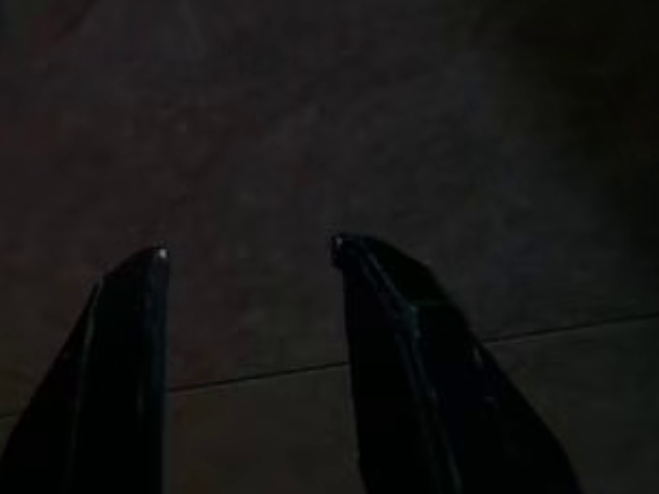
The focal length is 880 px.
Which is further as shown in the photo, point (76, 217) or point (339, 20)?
point (76, 217)

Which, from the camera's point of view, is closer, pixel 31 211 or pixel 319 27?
pixel 319 27

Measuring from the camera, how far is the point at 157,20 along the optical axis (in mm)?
262

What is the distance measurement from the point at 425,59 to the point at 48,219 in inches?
5.86

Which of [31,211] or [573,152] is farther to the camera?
[31,211]

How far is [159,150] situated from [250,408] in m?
0.098

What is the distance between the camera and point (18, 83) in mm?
287

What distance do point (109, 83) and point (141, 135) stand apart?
20 mm

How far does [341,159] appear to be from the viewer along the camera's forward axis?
0.872 ft

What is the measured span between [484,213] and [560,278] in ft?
0.093

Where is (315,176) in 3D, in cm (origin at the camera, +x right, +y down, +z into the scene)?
(-0.4, -2.2, 27.1)

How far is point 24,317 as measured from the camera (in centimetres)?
33.5

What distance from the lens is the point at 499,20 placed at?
0.233 meters

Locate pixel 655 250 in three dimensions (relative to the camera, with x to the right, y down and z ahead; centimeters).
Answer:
(8.6, 0.0, 25.4)

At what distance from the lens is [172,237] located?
296 millimetres

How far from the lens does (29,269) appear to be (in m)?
0.323

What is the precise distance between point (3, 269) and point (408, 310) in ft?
0.887

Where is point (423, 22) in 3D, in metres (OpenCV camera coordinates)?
(0.025, -0.061, 0.239)

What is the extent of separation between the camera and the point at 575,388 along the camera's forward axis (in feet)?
0.934

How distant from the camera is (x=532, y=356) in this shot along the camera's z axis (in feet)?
0.927

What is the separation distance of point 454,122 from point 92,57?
11.6 centimetres
